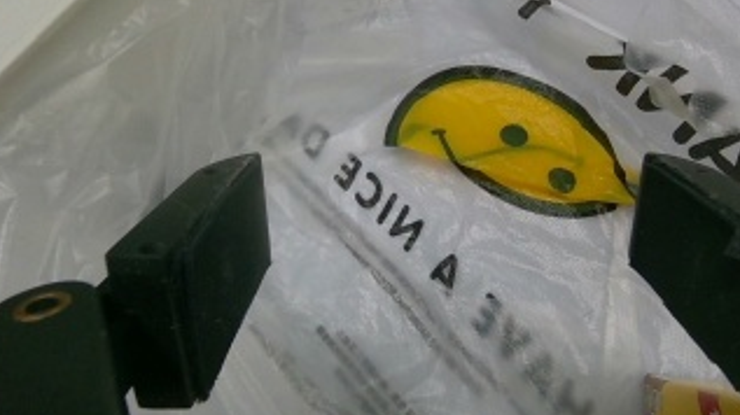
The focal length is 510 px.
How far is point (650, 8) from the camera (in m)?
0.169
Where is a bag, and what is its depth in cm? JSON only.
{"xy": [451, 52], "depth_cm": 23.4}
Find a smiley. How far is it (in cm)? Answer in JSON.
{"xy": [482, 117], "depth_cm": 22.3}
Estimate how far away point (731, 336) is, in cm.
7.6
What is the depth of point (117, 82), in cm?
18.2
